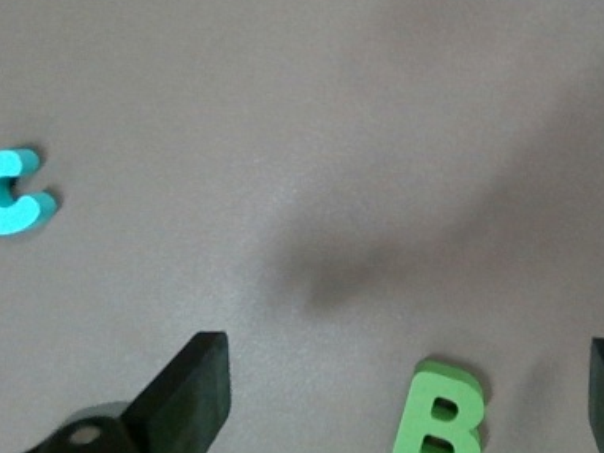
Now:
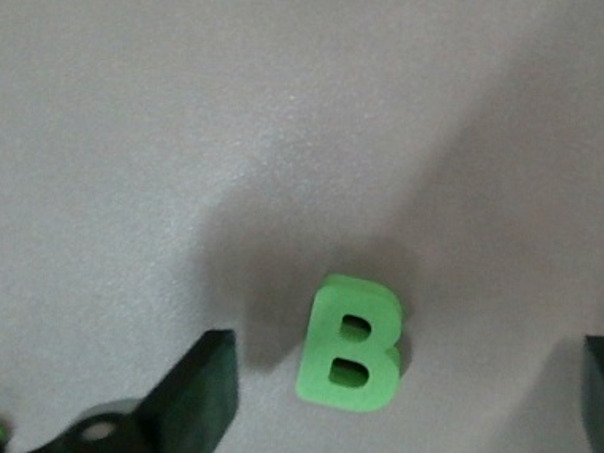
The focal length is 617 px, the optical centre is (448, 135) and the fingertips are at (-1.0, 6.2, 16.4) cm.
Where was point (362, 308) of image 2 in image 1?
[451, 391]
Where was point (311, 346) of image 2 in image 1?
[406, 423]
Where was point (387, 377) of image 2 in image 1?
out of view
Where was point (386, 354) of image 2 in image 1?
[469, 433]
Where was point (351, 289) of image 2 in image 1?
[442, 375]
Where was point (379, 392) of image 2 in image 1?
out of view
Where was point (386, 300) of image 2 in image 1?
[470, 386]
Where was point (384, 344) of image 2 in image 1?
[468, 424]
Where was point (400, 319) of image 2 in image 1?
[482, 402]
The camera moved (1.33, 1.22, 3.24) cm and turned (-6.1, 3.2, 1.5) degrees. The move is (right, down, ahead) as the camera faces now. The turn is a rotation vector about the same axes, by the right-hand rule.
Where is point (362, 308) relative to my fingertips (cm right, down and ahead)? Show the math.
In image 1: (451, 391)
Lens distortion: small
Corrected for the turn = (451, 391) rotated by (6.1, -3.2, -1.5) degrees = (423, 317)
Shift in x = 423 - 362 = 61 px
Pixels from centre = 423 - 448 = -25 px
Depth = (focal length · move right - pixels from centre · move ahead) / shift = (617 · 1.33 - (-25) · 3.24) / 61 = (820.61 - (-81)) / 61 = 901.61 / 61 = 14.8 cm
Right of the camera = (x - centre x) · depth / focal length = (362 - 448) · 14.8 / 617 = -2.1 cm
Down from the camera = (y - centre y) · depth / focal length = (308 - 135) · 14.8 / 617 = 4.1 cm
From the fingertips = (right, down, depth) - fingertips = (-2.1, 4.1, 14.8) - (-1.0, 6.2, 16.4) = (-1.1, -2.1, -1.6) cm
Between the fingers? no
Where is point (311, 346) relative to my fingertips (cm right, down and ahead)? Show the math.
In image 1: (406, 423)
Lens distortion: small
Corrected for the turn = (406, 423) rotated by (6.1, -3.2, -1.5) degrees = (380, 349)
Shift in x = 380 - 311 = 69 px
Pixels from centre = 380 - 448 = -68 px
Depth = (focal length · move right - pixels from centre · move ahead) / shift = (617 · 1.33 - (-68) · 3.24) / 69 = (820.61 - (-220.32)) / 69 = 1040.93 / 69 = 15.1 cm
Right of the camera = (x - centre x) · depth / focal length = (311 - 448) · 15.1 / 617 = -3.4 cm
Down from the camera = (y - centre y) · depth / focal length = (346 - 135) · 15.1 / 617 = 5.2 cm
From the fingertips = (right, down, depth) - fingertips = (-3.4, 5.2, 15.1) - (-1.0, 6.2, 16.4) = (-2.4, -1.0, -1.3) cm
Between the fingers? maybe
